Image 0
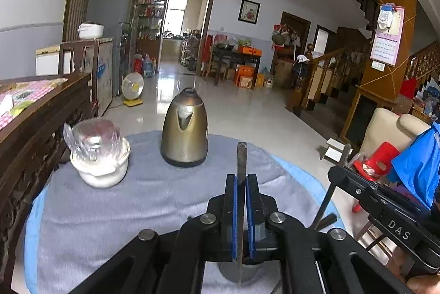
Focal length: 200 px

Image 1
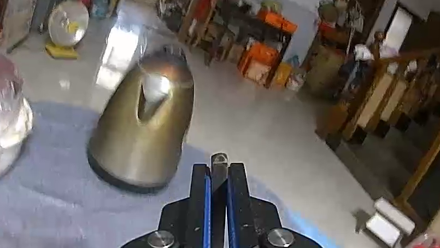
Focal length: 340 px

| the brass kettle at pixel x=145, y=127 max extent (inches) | 9 |
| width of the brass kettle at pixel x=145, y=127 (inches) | 5 |
